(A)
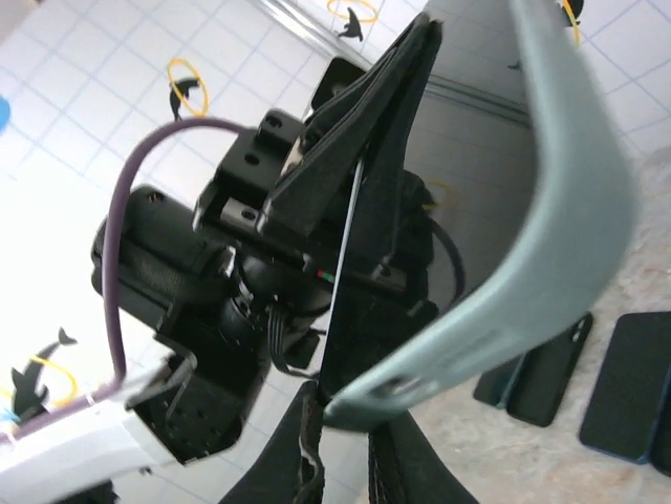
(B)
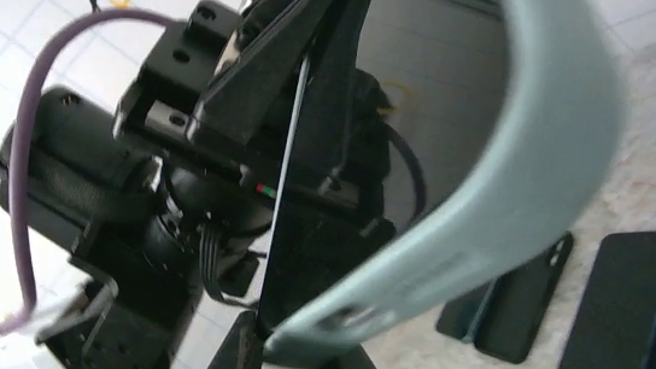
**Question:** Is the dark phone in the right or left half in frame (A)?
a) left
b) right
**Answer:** b

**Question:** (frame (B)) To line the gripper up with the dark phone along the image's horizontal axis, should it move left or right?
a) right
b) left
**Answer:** a

